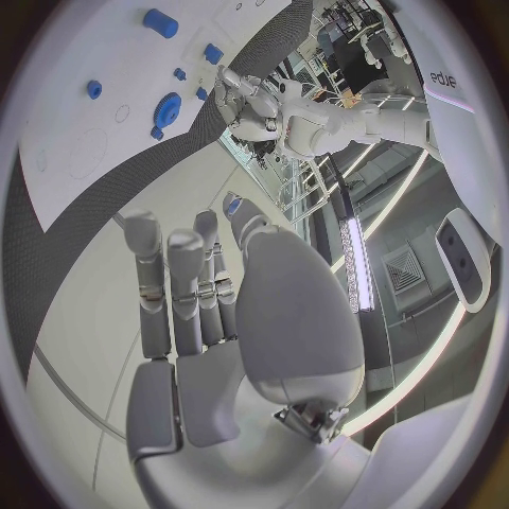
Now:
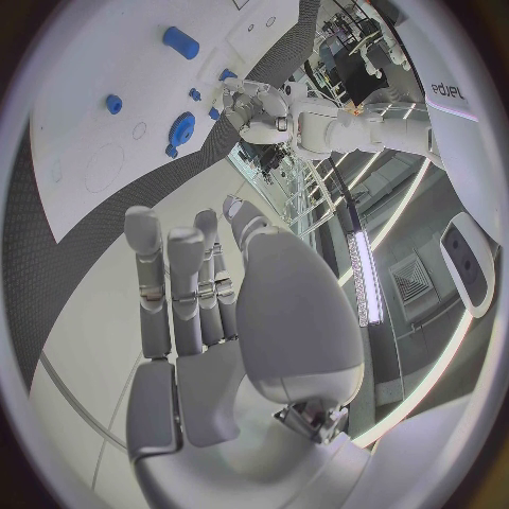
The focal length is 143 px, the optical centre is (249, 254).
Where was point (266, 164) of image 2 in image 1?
[260, 148]
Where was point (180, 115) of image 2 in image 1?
[165, 95]
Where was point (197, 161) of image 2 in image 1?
[186, 144]
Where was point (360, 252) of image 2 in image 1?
[352, 240]
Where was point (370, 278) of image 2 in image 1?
[362, 265]
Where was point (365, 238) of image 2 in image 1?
[357, 225]
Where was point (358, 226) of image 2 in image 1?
[351, 213]
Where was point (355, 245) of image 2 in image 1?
[348, 232]
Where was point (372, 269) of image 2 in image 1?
[364, 256]
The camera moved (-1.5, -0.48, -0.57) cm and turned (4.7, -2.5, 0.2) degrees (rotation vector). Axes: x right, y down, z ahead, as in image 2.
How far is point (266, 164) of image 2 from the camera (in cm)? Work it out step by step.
In image 1: (260, 148)
Lens distortion: too large to triangulate
Estimated depth ≈ 207.4 cm
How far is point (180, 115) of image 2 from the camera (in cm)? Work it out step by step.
In image 1: (165, 95)
Lens distortion: too large to triangulate
Estimated depth ≈ 19.1 cm
